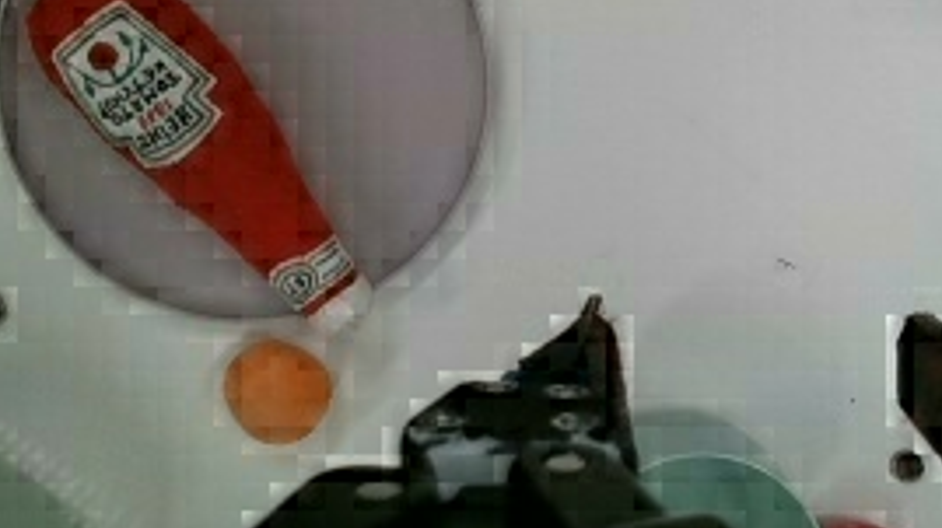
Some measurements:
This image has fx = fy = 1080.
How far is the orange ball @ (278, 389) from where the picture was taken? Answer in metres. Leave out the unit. 0.539
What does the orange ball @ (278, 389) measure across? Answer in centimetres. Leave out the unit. 5.3
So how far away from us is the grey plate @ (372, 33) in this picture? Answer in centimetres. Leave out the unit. 54.1
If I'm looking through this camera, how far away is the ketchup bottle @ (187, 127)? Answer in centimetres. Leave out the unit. 50.3
